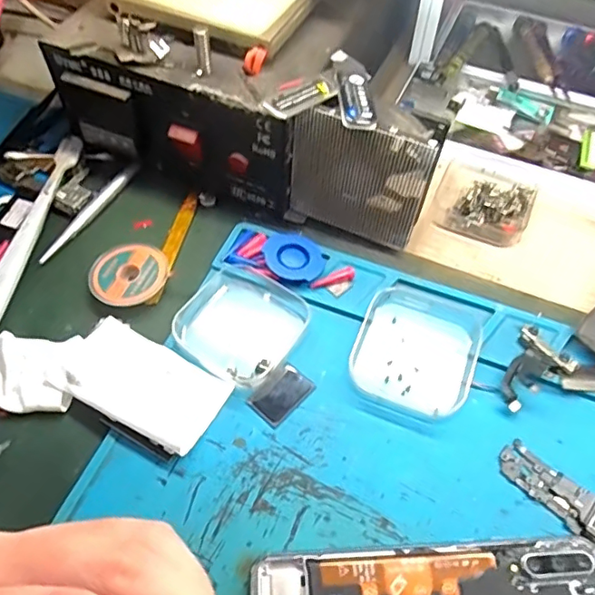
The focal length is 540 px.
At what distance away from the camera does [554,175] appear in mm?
383

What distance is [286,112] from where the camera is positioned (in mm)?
278

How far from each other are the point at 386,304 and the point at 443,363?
0.046 m

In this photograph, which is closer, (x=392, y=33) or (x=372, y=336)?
(x=372, y=336)

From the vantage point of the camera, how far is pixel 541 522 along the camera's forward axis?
25.3 cm

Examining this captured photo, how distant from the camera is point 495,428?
280mm

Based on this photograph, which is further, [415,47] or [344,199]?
[415,47]

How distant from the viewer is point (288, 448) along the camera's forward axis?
274 mm

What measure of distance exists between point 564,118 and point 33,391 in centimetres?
42.2

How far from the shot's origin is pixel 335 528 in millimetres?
253

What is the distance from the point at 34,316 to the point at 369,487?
209mm

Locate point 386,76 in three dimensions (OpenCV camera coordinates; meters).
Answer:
(0.074, -0.182, 0.447)

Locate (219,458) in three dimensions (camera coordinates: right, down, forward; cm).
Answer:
(-3.9, 8.0, 27.0)

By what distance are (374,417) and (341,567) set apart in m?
0.075

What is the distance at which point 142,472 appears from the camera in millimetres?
265

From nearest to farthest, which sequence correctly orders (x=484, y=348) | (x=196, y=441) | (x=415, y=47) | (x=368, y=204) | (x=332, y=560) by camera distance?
1. (x=332, y=560)
2. (x=196, y=441)
3. (x=484, y=348)
4. (x=368, y=204)
5. (x=415, y=47)

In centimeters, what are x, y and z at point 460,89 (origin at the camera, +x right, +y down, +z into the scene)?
(13.2, -16.8, 43.9)

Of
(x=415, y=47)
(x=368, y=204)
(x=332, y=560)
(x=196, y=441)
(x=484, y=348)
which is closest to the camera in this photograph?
(x=332, y=560)

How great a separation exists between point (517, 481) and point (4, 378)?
0.266m

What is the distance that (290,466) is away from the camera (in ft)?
0.881

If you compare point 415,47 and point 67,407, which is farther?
point 415,47

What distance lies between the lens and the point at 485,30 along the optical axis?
468 millimetres

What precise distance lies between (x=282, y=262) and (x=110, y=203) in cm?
13.1
